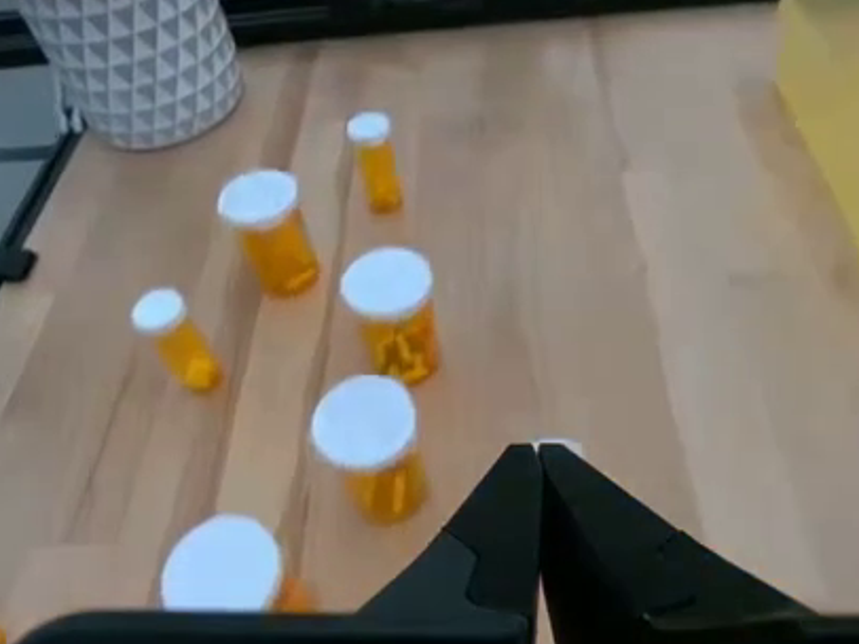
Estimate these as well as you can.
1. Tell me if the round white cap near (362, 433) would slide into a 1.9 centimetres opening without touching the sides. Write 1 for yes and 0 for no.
0
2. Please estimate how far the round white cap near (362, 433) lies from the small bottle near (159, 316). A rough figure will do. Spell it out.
thirteen centimetres
